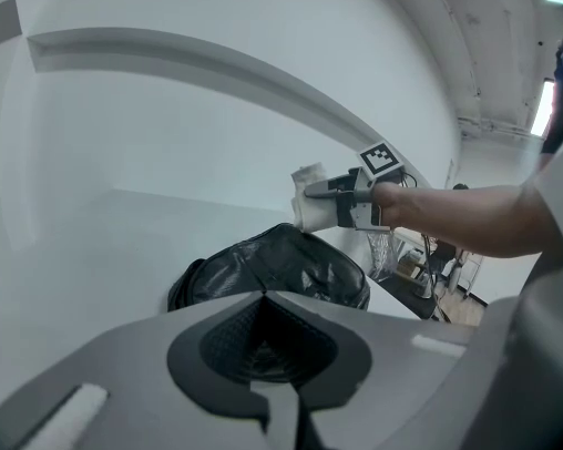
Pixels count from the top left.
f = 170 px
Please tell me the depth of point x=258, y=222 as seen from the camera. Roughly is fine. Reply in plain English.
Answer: 790 millimetres, roughly.
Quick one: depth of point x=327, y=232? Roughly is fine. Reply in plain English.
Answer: 1409 millimetres.
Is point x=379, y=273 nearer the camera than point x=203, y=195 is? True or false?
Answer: false
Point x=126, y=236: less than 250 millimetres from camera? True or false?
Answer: false
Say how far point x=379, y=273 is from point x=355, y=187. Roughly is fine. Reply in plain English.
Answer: 1262 millimetres or so.
